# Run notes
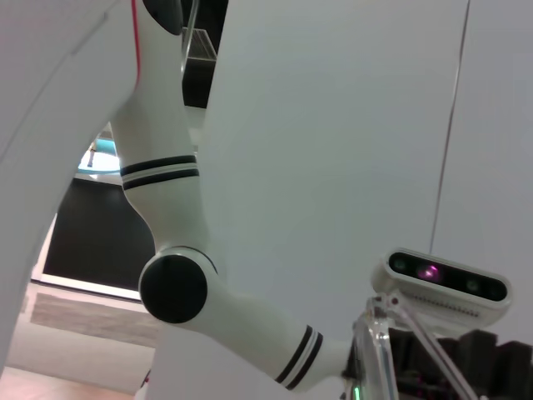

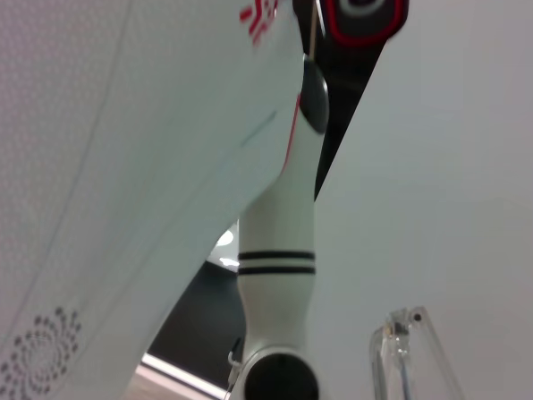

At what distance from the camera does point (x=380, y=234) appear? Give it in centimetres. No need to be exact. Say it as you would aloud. Seventy-one centimetres.
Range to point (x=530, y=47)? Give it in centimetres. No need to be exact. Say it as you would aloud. Seventy-six centimetres.
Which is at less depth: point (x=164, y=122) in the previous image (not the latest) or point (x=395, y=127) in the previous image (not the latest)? Point (x=164, y=122) in the previous image (not the latest).
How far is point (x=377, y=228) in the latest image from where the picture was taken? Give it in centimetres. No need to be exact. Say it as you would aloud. Seventy-one centimetres.
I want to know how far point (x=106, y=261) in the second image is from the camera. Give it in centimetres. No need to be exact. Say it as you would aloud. Twenty-three centimetres.
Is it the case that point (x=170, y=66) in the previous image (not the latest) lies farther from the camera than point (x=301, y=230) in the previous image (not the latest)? Nope.
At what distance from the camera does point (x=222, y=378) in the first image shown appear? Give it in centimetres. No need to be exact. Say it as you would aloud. Sixty-eight centimetres.
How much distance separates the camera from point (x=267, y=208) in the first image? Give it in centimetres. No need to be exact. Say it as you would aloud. Seventy centimetres.
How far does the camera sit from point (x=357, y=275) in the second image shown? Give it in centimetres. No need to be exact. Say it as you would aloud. Seventy centimetres.
